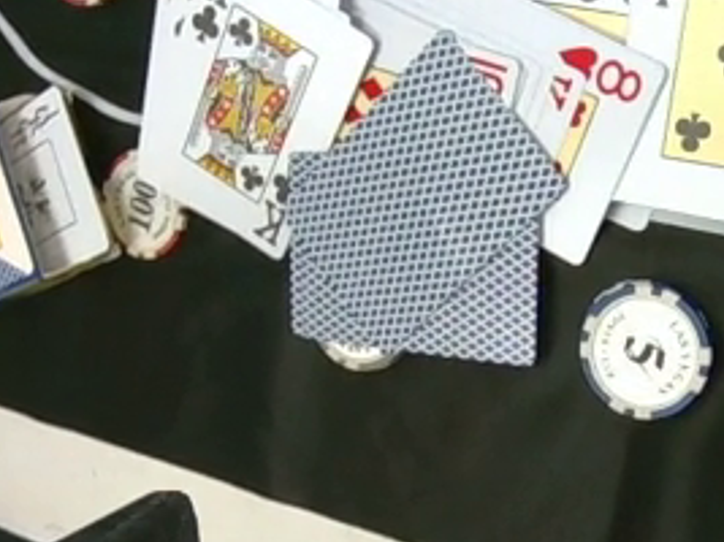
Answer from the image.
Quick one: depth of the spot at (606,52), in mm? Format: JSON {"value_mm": 305}
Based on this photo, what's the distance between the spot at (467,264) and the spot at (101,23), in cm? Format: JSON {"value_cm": 17.4}
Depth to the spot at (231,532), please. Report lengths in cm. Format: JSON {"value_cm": 41.3}
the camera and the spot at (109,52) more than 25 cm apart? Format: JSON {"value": true}
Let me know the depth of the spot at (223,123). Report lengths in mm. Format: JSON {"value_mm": 379}
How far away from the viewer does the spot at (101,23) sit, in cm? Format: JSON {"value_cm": 41.8}
